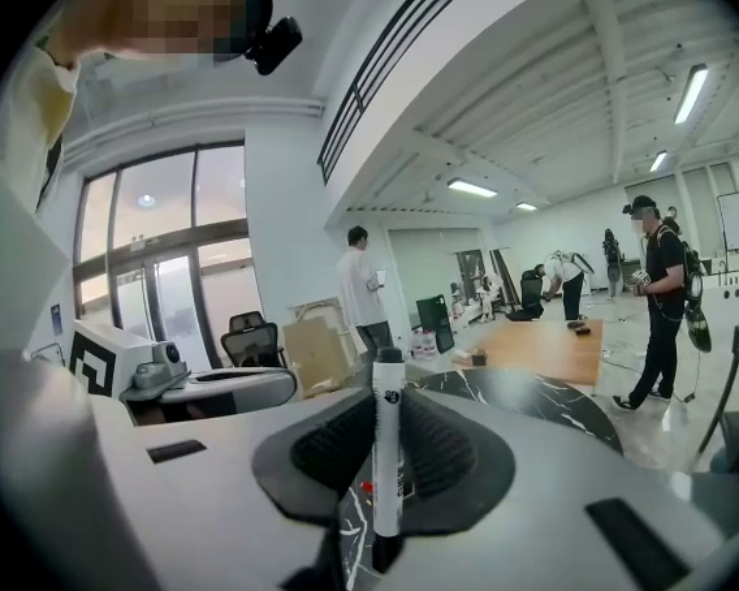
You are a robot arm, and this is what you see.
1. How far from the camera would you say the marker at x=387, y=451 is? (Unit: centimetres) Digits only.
9.8
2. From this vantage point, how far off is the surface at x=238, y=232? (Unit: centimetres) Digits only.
281.6
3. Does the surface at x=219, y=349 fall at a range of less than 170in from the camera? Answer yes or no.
yes
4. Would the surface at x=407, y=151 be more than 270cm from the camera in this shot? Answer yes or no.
no
